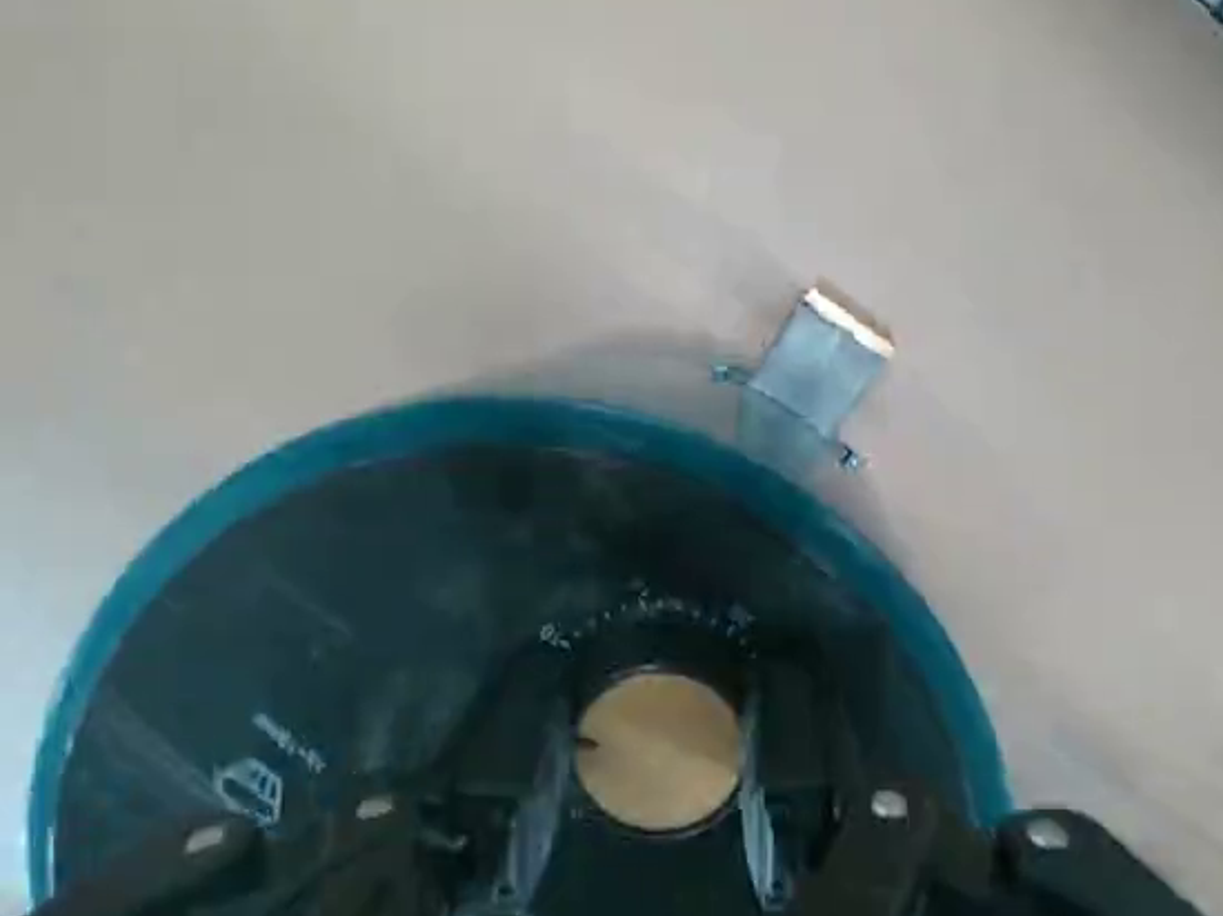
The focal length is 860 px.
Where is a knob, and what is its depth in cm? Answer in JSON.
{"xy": [657, 748], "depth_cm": 15.3}
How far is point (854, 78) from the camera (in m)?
0.41
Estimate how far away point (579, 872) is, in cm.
17.6
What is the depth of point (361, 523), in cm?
17.1
